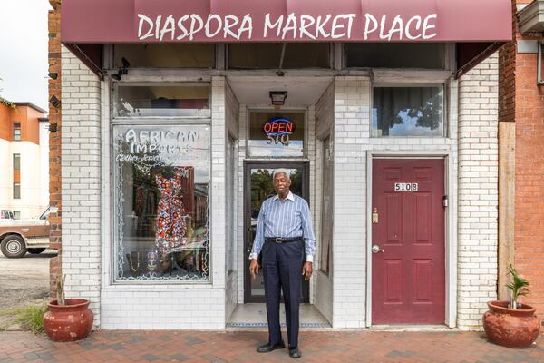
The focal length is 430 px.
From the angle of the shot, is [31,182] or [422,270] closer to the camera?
[422,270]

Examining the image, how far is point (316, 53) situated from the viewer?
228 inches

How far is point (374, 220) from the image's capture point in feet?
18.8

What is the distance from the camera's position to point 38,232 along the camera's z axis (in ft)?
46.6

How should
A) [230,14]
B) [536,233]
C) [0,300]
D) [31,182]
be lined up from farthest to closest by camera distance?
1. [31,182]
2. [0,300]
3. [536,233]
4. [230,14]

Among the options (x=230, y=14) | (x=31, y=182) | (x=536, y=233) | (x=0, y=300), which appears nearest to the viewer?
(x=230, y=14)

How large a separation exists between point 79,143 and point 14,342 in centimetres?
250

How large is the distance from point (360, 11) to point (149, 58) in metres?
2.81

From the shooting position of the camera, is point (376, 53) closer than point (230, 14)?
No

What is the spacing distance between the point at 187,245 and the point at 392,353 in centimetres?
289

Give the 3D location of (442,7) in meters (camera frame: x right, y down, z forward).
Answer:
(1.81, -1.85, 4.62)

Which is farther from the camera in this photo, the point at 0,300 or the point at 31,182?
the point at 31,182

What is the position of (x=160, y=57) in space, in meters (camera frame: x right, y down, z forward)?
(-1.48, -1.64, 5.73)

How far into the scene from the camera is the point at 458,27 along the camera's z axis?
463cm

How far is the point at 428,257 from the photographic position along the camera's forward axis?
18.9ft

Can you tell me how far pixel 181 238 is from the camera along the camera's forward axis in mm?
5871

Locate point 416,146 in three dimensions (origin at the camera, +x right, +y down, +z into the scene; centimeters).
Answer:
(190, -46, 568)

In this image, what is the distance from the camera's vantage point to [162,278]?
18.9ft

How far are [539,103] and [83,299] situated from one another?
246 inches

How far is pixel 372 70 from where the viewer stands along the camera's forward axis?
18.6 ft

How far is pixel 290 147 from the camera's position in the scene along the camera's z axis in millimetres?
7051

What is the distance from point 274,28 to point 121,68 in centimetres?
224

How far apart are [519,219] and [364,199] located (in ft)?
6.48
